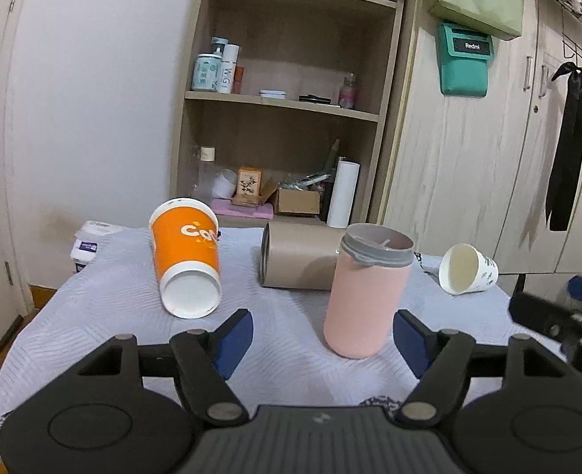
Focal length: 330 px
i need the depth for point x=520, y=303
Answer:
5.9 in
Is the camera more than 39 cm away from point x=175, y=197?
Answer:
yes
